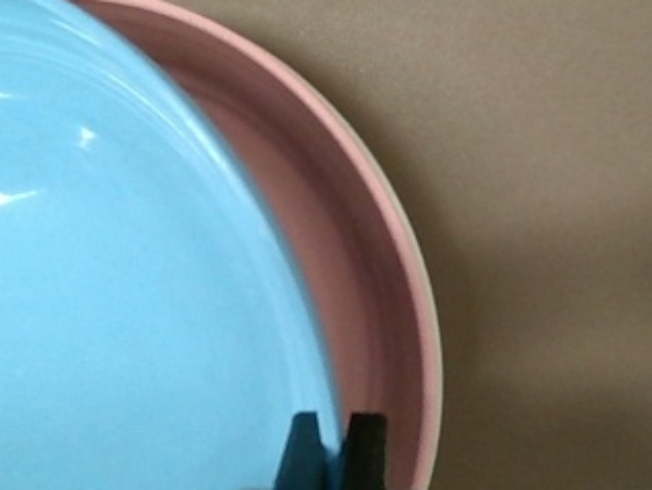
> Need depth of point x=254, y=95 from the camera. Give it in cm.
I'd say 20.9 centimeters.
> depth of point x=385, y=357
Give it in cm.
21.0 centimeters from the camera.
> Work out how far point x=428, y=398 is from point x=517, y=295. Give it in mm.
Around 46 millimeters.
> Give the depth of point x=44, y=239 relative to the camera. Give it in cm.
About 17.5 centimeters.
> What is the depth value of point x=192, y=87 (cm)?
Roughly 21.7 centimeters.
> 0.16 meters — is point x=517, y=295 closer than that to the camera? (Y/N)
N
